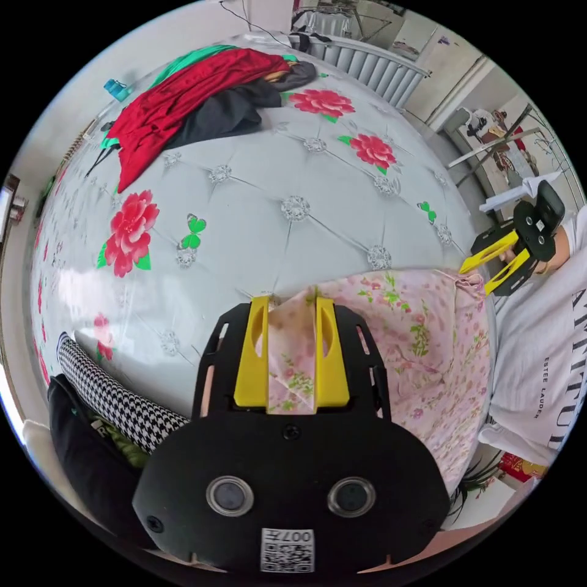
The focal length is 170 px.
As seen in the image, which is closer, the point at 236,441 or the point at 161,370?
the point at 236,441

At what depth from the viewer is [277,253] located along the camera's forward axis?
17.2cm

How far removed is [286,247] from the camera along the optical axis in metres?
0.173

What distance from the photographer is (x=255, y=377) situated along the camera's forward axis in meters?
0.068

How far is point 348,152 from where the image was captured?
18.0cm

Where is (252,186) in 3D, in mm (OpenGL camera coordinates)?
(-51, 135, -174)

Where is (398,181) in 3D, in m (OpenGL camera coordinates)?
(0.144, 0.164, -0.181)

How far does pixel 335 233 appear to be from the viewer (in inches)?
6.84

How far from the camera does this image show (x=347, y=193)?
17.7 centimetres

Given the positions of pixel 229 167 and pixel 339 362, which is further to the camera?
pixel 229 167

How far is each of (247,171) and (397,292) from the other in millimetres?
227

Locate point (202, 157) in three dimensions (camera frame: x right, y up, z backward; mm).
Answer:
(-134, 203, -173)

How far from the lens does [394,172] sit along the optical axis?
0.593 ft

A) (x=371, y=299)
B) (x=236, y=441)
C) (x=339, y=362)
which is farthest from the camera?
(x=371, y=299)

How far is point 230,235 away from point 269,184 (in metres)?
0.077

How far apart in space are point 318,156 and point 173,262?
0.747 ft

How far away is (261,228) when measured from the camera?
173mm

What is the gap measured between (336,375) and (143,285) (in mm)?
242

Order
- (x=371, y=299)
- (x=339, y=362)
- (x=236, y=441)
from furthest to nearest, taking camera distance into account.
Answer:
(x=371, y=299), (x=339, y=362), (x=236, y=441)

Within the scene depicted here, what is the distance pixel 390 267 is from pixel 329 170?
0.142m

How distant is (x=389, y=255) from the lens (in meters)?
0.174

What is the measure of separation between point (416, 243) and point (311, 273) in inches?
5.55

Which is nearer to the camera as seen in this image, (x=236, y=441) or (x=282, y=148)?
(x=236, y=441)
